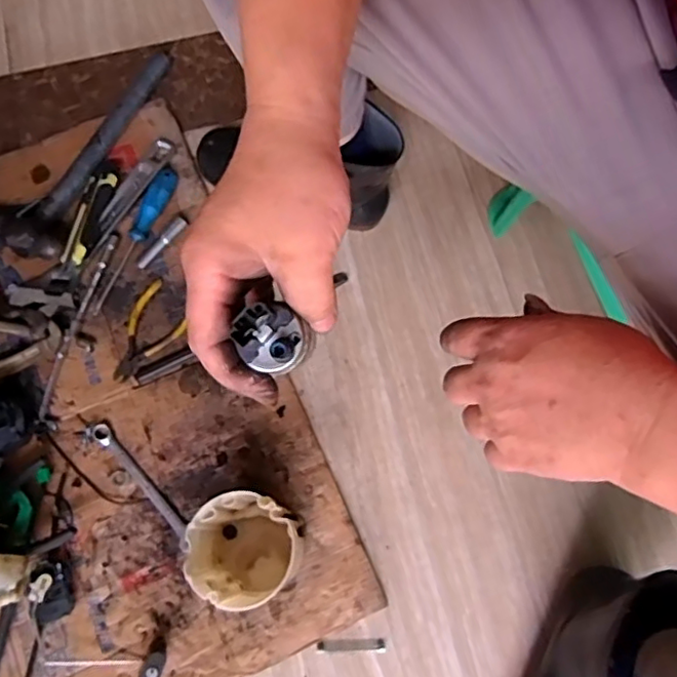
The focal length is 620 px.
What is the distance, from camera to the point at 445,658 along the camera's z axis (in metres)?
0.641

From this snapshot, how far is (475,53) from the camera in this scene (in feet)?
1.214

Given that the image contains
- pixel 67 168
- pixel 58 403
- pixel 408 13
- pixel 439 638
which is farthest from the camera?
pixel 67 168

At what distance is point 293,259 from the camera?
27.5cm

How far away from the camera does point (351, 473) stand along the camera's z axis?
696 millimetres

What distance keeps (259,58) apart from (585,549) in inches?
24.36

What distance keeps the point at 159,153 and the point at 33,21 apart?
0.999ft

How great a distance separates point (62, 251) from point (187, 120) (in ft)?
0.831

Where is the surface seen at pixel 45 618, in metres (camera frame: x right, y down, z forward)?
(-0.301, 0.287, 0.639)

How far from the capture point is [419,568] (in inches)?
26.21

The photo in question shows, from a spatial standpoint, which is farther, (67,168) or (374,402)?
(67,168)

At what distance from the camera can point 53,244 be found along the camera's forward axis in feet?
2.359

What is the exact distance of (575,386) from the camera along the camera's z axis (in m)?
0.290

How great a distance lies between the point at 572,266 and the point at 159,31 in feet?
2.158

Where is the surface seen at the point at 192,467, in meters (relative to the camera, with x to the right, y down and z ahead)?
(-0.164, 0.144, 0.696)

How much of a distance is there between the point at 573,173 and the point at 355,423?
41.1 centimetres

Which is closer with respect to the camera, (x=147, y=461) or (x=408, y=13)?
(x=408, y=13)

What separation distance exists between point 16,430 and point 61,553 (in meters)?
0.139

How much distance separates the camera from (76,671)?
25.01 inches

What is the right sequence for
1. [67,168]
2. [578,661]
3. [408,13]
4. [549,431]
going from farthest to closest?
1. [67,168]
2. [578,661]
3. [408,13]
4. [549,431]

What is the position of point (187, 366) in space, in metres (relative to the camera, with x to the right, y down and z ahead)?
(-0.175, 0.033, 0.719)

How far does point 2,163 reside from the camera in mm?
798

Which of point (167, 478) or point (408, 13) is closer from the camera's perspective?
point (408, 13)
